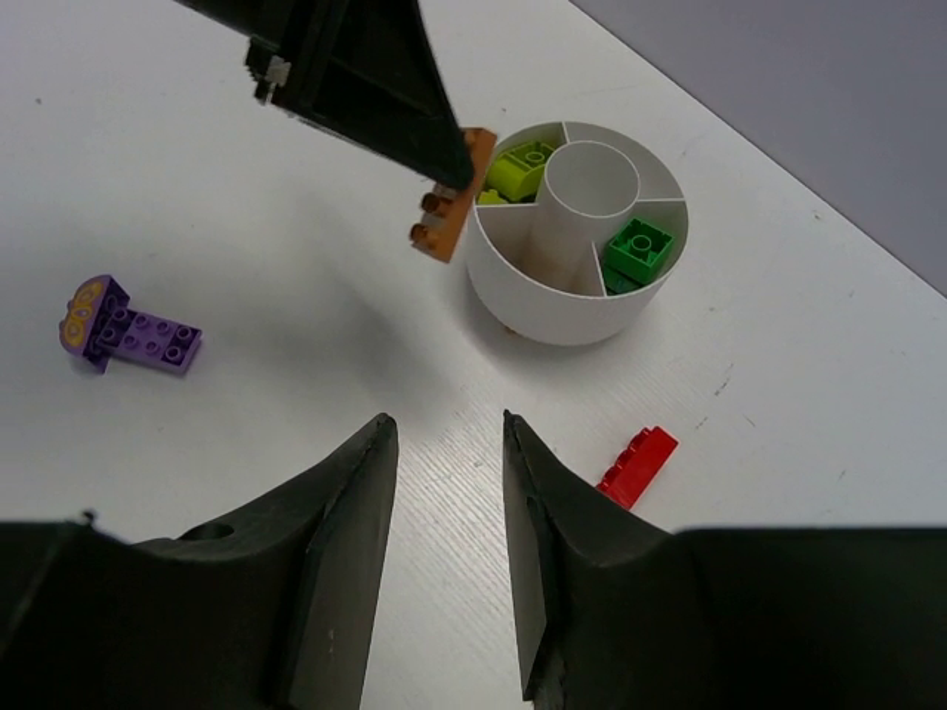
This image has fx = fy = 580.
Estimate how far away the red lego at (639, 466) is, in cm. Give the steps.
True size: about 2.6 cm
Edges: (622, 453), (654, 477)
Size in pixels = sqrt((654 - 622)^2 + (477 - 453)^2) = 40 px
Distance from the camera = focal length * true size / size in pixels = 580 * 2.6 / 40 = 37.7 cm
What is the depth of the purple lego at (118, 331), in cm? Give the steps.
True size: about 9.1 cm
Edges: (69, 303), (186, 371)
Size in pixels = sqrt((186 - 69)^2 + (371 - 303)^2) = 135 px
Distance from the camera = focal length * true size / size in pixels = 580 * 9.1 / 135 = 39.1 cm
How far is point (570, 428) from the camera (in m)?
0.421
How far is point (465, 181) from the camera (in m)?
0.265
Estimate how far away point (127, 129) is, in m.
0.496
